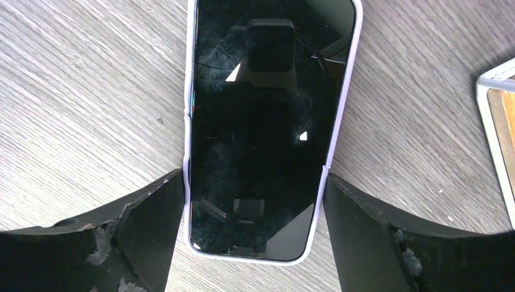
The side-to-side move that centers the gripper on the lilac phone case at column 337, row 121 is 42 millimeters to the right.
In the gripper's forward direction, the gap from the tips to the lilac phone case at column 337, row 121 measures 10 millimeters.
